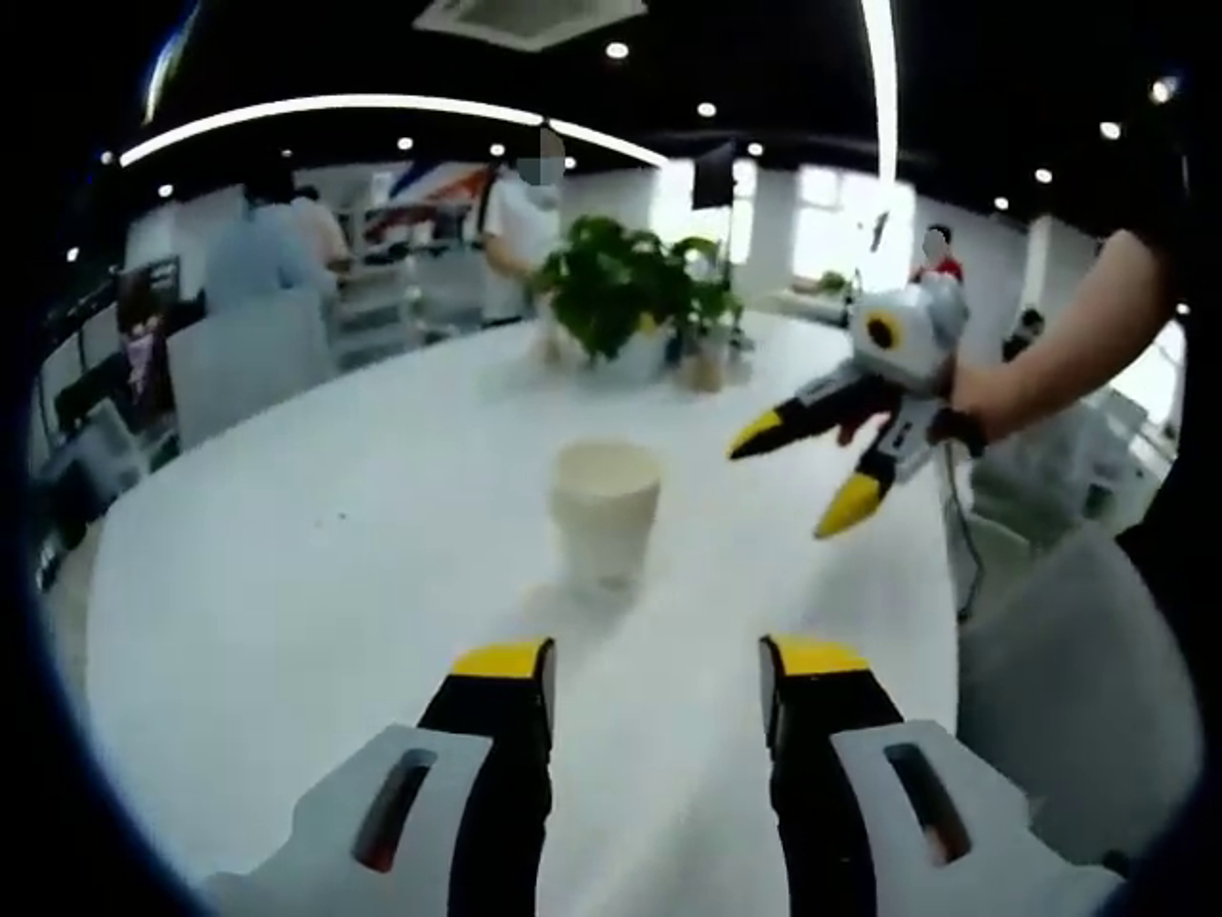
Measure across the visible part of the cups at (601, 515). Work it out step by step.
Physical size ≈ 6.5 cm
Edge pixels: (551, 510), (654, 522)
Size in pixels = sqrt((654 - 551)^2 + (522 - 510)^2) = 104 px
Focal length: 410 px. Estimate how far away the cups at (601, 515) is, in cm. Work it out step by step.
Depth = focal length * physical size / size in pixels = 410 * 6.5 / 104 = 25.6 cm
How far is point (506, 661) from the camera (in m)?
0.090
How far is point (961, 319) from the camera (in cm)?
19.5
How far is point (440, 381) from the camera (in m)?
0.720
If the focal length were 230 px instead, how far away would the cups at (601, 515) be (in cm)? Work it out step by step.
Depth = focal length * physical size / size in pixels = 230 * 6.5 / 104 = 14.4 cm
